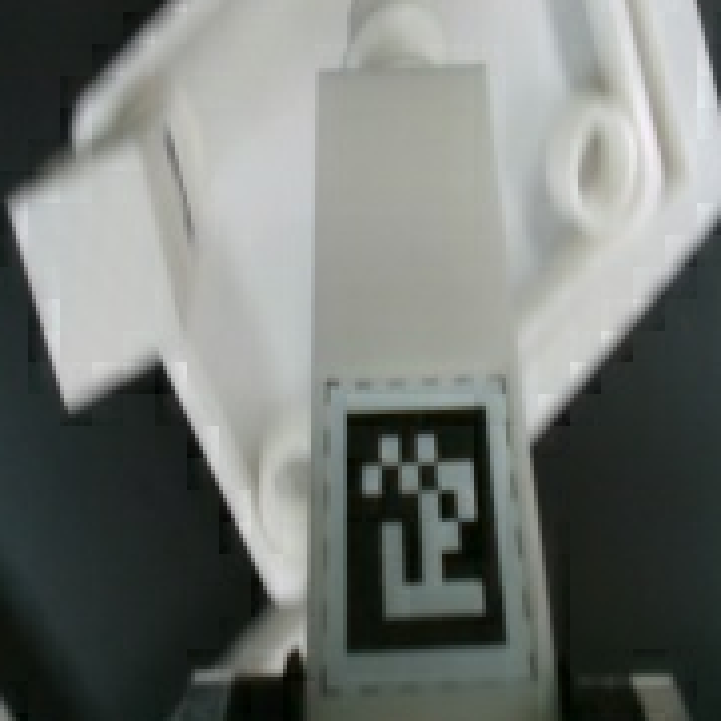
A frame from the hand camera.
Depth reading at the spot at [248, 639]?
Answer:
~31.5 centimeters
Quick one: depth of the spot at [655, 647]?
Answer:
~37.7 centimeters
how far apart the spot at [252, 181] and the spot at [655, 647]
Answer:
~28.5 centimeters
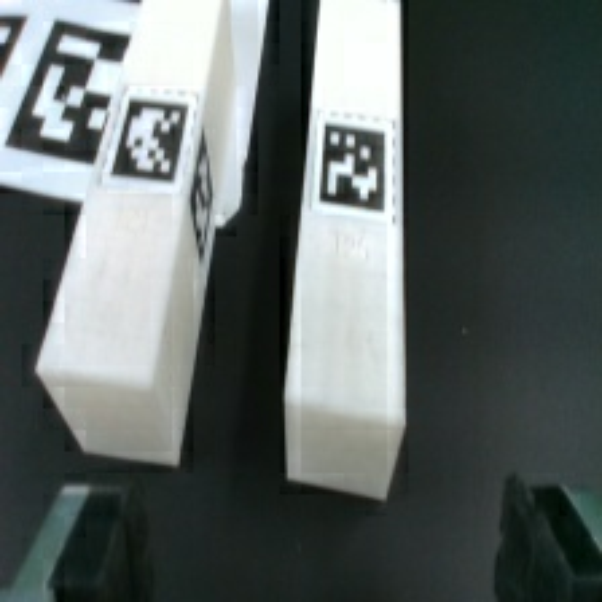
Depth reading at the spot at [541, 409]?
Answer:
~14.1 centimeters
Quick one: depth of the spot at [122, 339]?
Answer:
~11.3 centimeters
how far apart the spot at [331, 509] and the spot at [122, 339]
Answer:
~6.6 centimeters
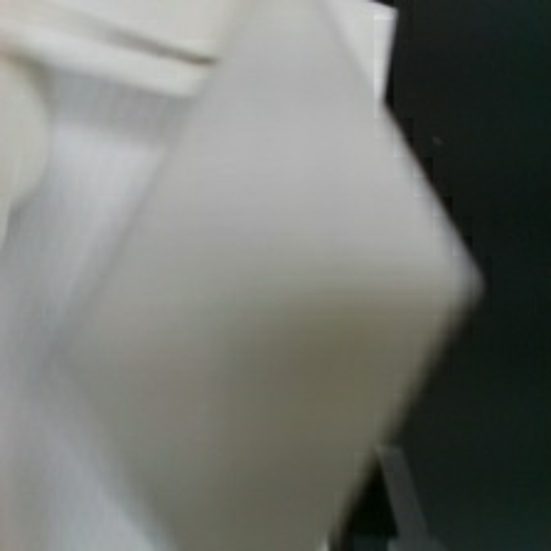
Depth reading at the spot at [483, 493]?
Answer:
~22.1 centimeters
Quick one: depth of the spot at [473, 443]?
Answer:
~21.4 centimeters
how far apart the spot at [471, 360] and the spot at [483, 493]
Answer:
~5.0 centimeters
